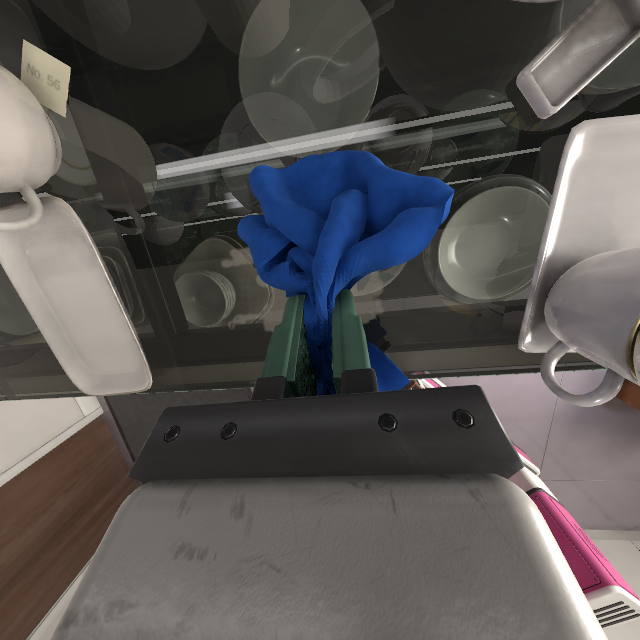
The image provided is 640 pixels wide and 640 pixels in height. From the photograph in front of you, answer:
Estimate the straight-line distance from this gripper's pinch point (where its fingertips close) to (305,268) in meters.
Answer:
0.031

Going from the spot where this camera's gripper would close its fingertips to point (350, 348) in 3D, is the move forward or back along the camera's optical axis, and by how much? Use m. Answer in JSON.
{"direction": "back", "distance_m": 0.045}

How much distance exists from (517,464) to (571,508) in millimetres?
2455

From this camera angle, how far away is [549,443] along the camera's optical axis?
135.2 cm

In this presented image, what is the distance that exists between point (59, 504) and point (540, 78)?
7.857 ft

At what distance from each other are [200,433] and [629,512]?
8.867 feet

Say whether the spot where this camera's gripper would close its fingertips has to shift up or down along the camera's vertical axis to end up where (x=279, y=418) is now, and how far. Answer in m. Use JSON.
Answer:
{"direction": "down", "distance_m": 0.028}

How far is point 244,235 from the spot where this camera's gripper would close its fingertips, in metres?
0.067

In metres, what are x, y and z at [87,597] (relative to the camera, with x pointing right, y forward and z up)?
(-0.044, 0.044, -0.053)

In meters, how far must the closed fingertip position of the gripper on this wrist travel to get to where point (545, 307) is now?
0.156

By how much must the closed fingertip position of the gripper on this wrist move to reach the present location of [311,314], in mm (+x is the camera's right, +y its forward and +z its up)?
(-6, -26, 2)

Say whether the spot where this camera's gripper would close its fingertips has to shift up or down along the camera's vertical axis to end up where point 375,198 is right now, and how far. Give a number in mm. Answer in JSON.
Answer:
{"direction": "up", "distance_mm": 60}

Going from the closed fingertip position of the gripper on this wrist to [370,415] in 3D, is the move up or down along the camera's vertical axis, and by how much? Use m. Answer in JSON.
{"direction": "down", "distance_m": 0.026}

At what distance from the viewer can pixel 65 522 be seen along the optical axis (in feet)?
4.513

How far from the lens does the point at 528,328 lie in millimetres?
176

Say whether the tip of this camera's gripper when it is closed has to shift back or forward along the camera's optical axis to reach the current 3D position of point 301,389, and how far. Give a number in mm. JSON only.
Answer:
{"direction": "back", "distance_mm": 42}

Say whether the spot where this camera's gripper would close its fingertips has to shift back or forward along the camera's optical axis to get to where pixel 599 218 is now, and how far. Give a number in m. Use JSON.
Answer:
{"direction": "forward", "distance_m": 0.019}

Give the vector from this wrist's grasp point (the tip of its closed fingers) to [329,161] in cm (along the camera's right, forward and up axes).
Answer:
(0.3, 0.6, 9.4)

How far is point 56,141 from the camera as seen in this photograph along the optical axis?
17.0cm

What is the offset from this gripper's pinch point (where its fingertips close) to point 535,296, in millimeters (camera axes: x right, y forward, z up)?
(153, 36, 16)
